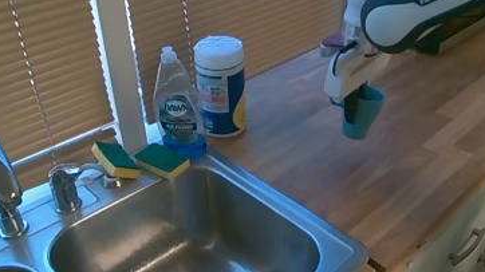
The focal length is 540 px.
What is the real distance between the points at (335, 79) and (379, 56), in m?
0.143
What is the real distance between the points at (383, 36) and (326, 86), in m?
0.179
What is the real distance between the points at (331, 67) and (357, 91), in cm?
11.1
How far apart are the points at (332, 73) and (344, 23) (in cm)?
9.5
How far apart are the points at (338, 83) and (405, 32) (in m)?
0.181
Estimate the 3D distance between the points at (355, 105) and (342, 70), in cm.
13.8
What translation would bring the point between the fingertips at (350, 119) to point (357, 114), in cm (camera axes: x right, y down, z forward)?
1.1, -1.1, -1.4
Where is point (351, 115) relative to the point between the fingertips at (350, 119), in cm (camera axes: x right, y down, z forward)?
0.0, -0.9, -1.9
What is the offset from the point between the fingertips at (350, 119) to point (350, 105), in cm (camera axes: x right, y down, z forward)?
-0.5, -3.0, -3.3
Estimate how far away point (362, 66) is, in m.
0.999
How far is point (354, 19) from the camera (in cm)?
94.7
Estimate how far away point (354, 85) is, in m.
0.995
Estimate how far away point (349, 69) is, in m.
0.950
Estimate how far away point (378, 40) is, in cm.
83.2
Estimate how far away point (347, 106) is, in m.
1.068
